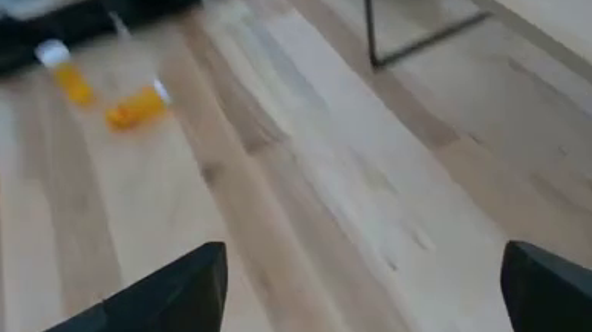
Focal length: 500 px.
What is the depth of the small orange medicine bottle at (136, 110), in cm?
49.2
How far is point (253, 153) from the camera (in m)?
0.44
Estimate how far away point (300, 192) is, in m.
0.41
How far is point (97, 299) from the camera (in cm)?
37.1
